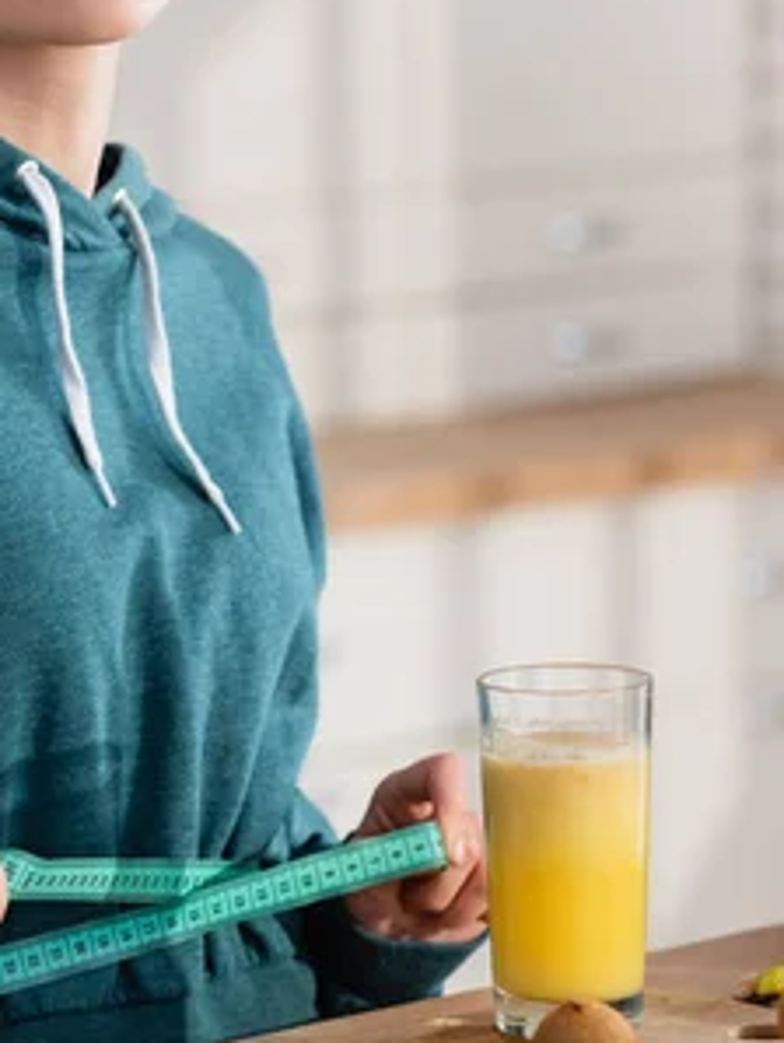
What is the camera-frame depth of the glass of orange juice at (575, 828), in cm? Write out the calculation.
Opposite edges: (530, 665), (530, 1035)
True size across the line of sight ≈ 14.1 cm
Apparent size = 1035 − 665 = 370 px
Focal length ≈ 4820 px
Distance from the camera = focal length × true size ÷ apparent size = 4820 × 14.1 ÷ 370 = 183.7 cm
